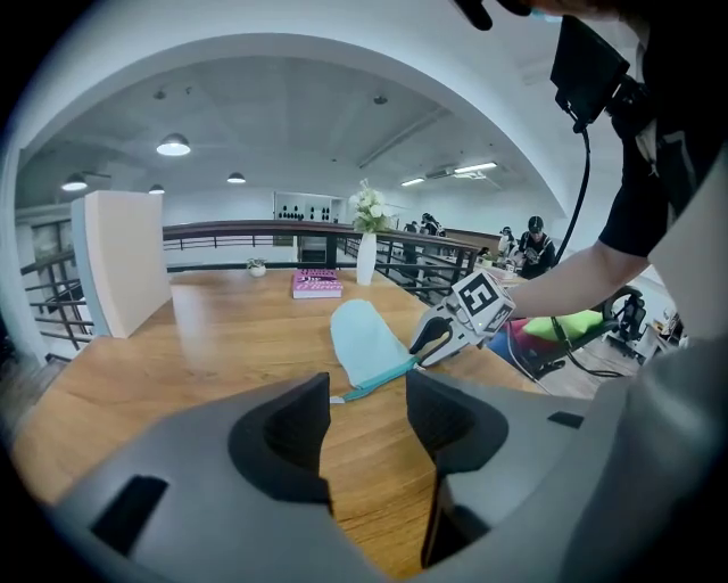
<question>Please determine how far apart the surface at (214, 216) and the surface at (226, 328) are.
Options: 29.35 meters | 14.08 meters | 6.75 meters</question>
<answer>6.75 meters</answer>
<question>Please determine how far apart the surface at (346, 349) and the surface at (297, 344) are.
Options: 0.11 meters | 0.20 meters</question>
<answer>0.11 meters</answer>
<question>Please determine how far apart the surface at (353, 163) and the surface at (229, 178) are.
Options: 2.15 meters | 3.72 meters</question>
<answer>3.72 meters</answer>
